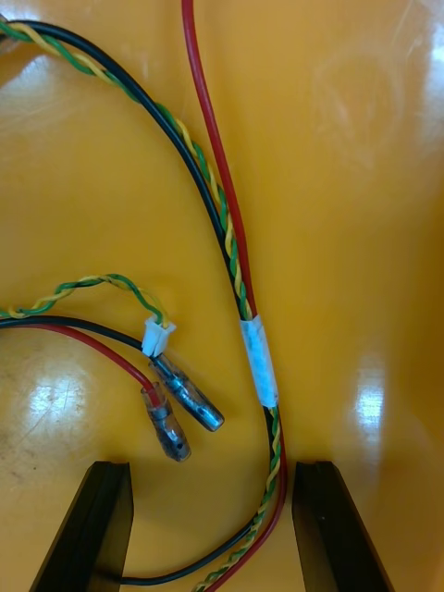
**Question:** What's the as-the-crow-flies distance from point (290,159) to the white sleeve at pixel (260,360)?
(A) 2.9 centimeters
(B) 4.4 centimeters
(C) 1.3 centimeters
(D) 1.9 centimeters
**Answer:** B

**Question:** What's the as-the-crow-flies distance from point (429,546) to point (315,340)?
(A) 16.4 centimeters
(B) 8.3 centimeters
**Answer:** B

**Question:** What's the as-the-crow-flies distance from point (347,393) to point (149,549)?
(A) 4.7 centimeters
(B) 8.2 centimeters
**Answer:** B

